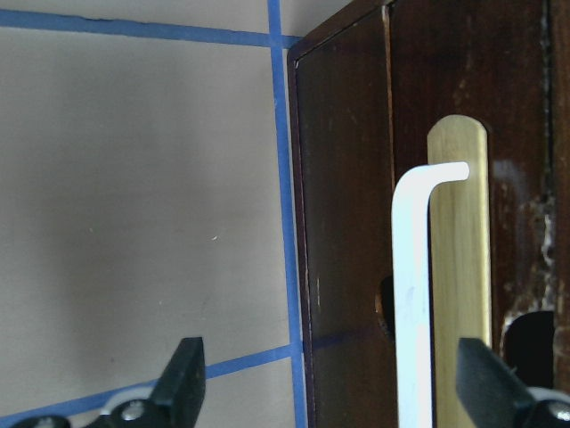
### Report the depth value at the brass plate. Give it in cm. Round it.
19 cm

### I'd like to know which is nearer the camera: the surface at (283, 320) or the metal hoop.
This image doesn't seem to have a metal hoop in it.

